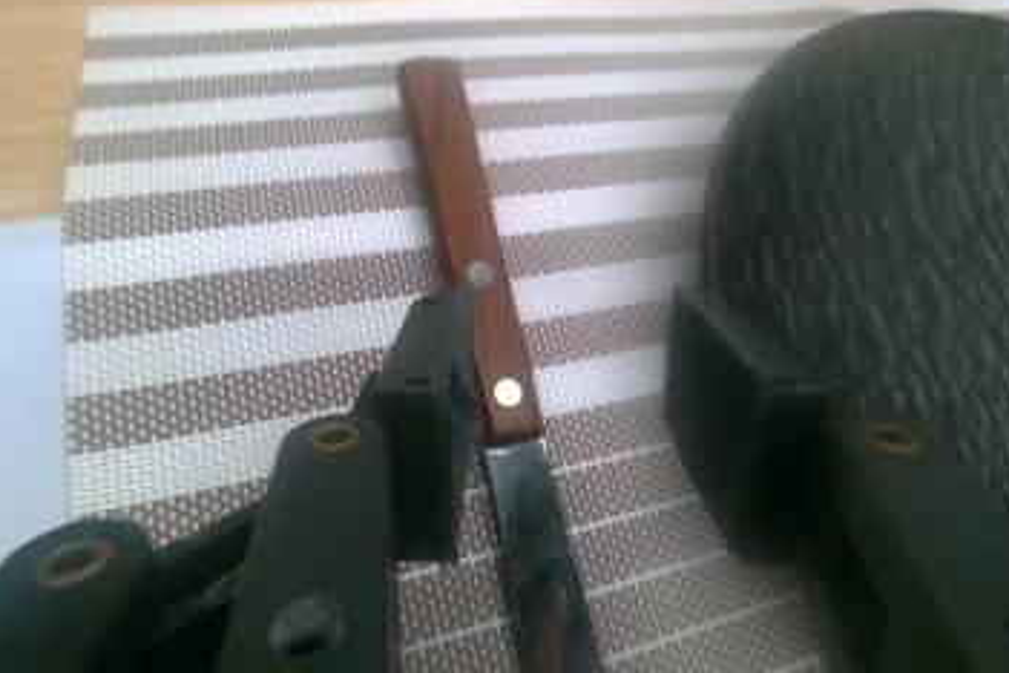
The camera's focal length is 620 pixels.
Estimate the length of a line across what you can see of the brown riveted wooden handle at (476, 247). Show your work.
Real span ≈ 1.3 cm
Edge pixels: (443, 256), (499, 242)
Span in the image = √((499 − 443)² + (256 − 242)²) = 58 px
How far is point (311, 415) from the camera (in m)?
0.128
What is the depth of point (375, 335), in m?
0.137
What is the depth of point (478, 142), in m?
0.164
